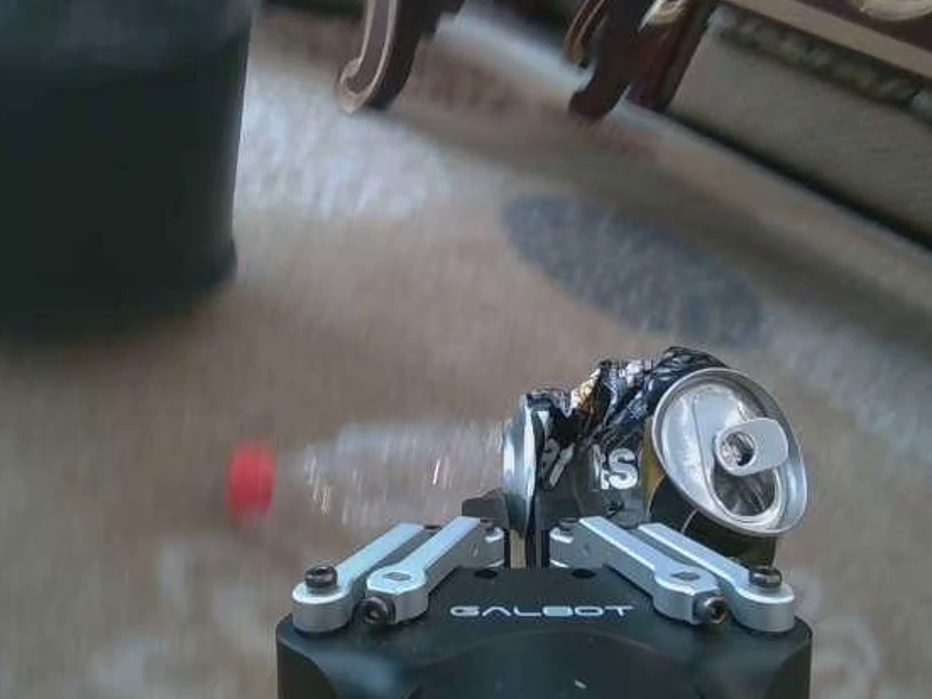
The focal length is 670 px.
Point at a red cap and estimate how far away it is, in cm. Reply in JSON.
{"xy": [251, 473], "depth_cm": 31.9}
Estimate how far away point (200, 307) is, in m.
0.474
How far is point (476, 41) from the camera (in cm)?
192.1
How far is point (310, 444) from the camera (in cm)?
40.0
